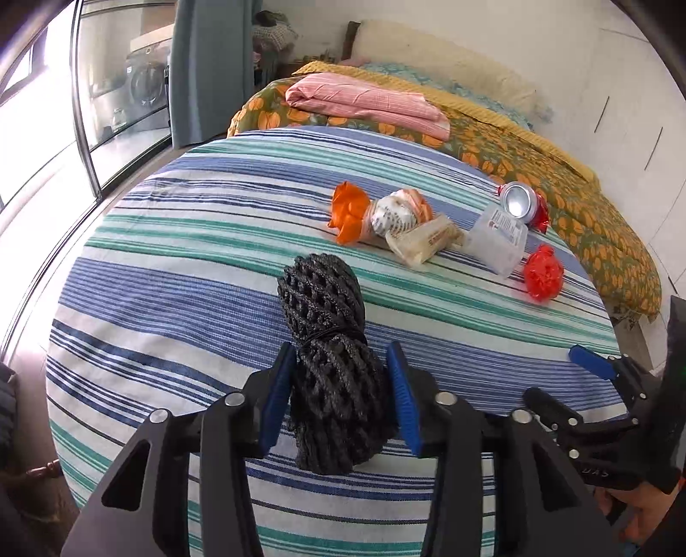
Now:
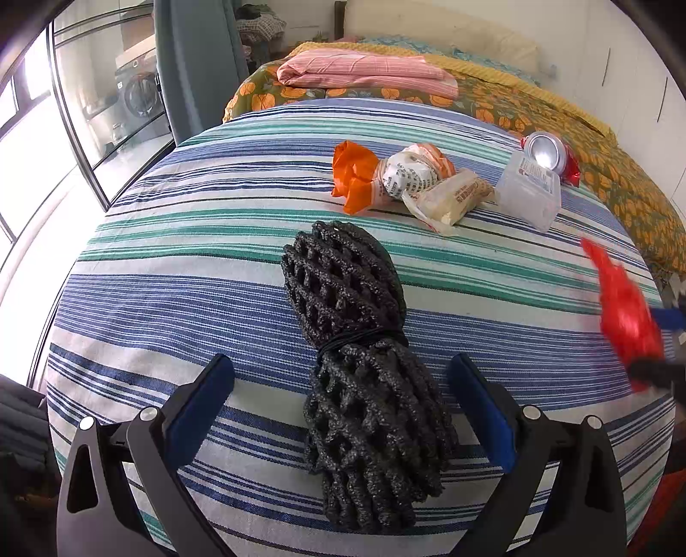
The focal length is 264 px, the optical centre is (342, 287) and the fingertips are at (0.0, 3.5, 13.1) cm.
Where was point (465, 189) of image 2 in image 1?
[437, 234]
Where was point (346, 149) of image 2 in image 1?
[344, 189]
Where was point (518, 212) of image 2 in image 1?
[482, 256]
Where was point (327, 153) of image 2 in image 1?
[325, 185]
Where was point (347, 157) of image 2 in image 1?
[345, 195]
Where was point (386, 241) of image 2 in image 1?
[368, 269]
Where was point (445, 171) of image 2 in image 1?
[423, 216]
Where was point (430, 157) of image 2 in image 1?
[412, 203]
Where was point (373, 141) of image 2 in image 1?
[366, 178]
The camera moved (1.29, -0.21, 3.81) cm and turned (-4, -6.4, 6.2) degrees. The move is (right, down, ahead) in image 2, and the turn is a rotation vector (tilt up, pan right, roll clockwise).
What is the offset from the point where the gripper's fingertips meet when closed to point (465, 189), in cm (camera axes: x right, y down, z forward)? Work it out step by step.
Same point in image 1: (437, 234)
Lens distortion: too large to triangulate
Depth by eye ≈ 15.2 cm
Right of the camera ≈ 8.1 cm
Down from the camera ≈ -6.5 cm
From the fingertips = (right, down, depth) − fingertips = (8.1, -6.5, 15.2) − (0.0, 3.5, 13.1) = (8.1, -10.0, 2.1) cm
Between the fingers? no
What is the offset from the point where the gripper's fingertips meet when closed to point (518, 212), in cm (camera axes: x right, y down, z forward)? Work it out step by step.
Same point in image 1: (482, 256)
Lens distortion: too large to triangulate
Depth by eye ≈ 17.9 cm
Right of the camera ≈ 14.8 cm
Down from the camera ≈ -6.3 cm
From the fingertips = (right, down, depth) − fingertips = (14.8, -6.3, 17.9) − (0.0, 3.5, 13.1) = (14.8, -9.8, 4.8) cm
Between the fingers? no
